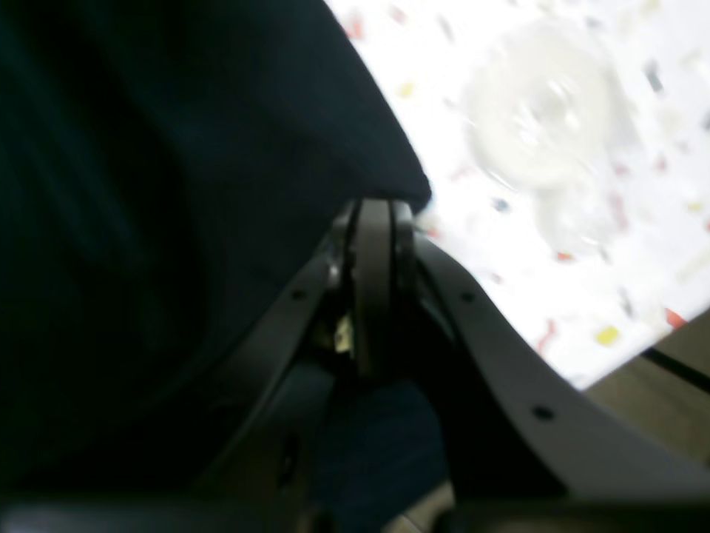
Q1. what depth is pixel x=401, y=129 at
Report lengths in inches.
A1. About 7.1 inches

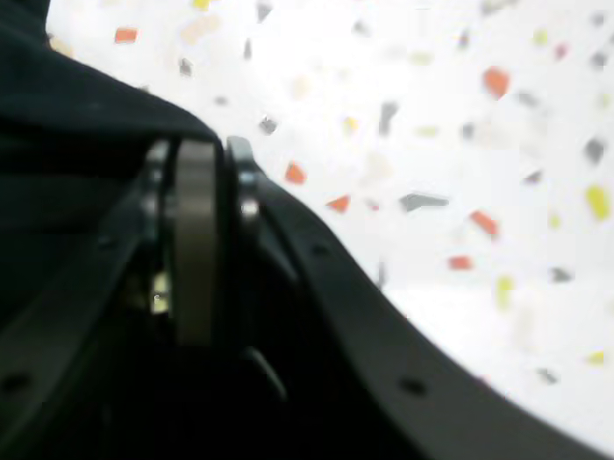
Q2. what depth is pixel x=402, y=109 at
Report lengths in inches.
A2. About 7.8 inches

